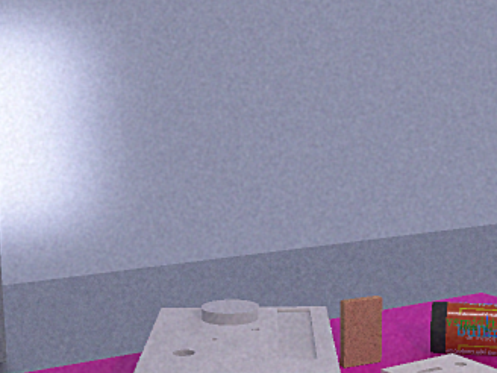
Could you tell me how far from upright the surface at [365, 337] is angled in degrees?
Roughly 0°
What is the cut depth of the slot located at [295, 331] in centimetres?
Roughly 0.4 centimeters
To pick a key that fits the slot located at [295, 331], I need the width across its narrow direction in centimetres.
Roughly 3.2 centimeters
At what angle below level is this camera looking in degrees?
Roughly 7°
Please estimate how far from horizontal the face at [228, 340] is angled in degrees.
Roughly 0°
